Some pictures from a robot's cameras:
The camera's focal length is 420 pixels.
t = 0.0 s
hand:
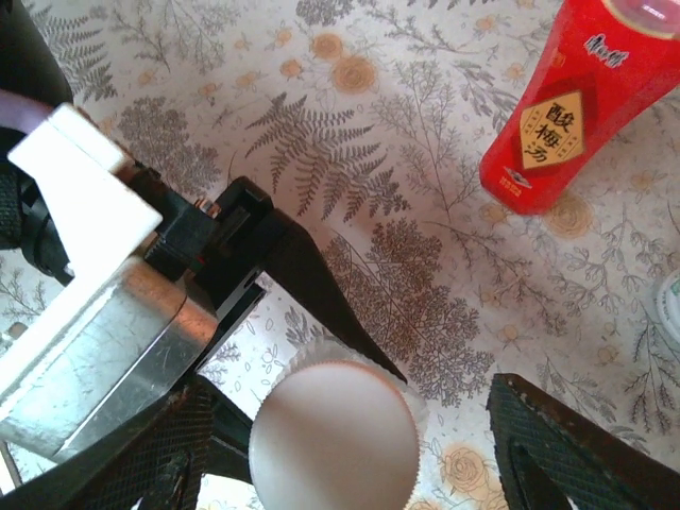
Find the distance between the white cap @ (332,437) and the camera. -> 95 millimeters
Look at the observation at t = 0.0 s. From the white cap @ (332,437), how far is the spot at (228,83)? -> 357 millimeters
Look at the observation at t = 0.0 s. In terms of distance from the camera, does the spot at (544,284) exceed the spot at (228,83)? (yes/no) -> no
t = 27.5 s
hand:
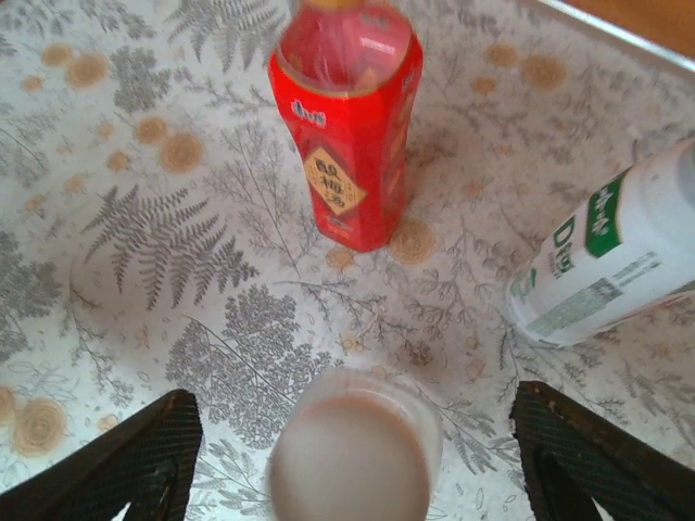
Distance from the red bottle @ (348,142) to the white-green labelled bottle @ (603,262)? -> 125 millimeters
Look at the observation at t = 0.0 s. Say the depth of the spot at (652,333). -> 291 millimeters
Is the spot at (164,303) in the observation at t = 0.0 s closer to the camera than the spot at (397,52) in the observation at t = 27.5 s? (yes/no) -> yes
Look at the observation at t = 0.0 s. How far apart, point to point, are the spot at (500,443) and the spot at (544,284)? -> 246 millimeters
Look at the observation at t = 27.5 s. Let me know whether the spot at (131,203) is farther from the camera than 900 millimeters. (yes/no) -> no
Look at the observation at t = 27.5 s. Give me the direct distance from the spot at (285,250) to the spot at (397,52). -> 193 millimeters
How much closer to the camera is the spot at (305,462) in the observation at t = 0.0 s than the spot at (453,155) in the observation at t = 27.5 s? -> 259 millimeters
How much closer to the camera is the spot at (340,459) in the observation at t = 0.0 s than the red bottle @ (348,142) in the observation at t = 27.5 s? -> 97 millimeters
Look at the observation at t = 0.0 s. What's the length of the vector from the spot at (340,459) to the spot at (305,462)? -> 8 millimeters
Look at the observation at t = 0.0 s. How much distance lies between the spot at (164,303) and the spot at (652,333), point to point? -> 333 millimeters
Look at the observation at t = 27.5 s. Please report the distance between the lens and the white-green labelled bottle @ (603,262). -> 185 millimeters
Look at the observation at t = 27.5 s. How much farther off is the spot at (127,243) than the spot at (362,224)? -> 68 millimeters
